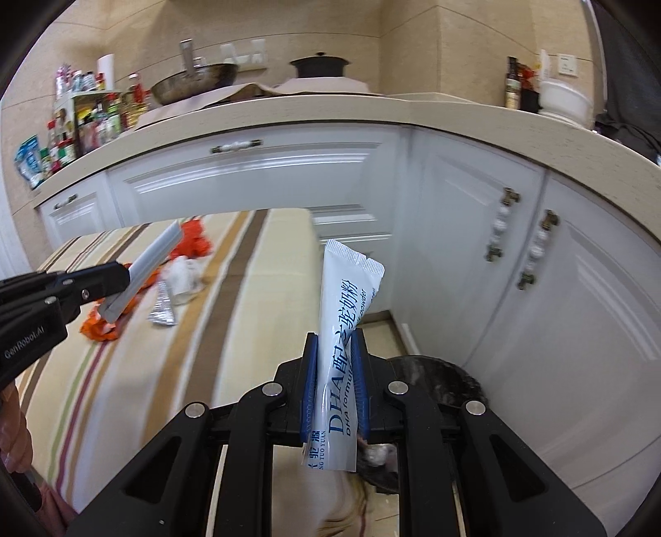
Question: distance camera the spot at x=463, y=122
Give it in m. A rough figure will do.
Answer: 0.32

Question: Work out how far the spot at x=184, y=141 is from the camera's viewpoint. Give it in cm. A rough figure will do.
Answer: 44

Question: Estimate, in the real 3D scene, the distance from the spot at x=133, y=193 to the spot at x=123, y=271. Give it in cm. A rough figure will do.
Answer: 58

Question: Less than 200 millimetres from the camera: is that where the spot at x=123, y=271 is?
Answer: yes

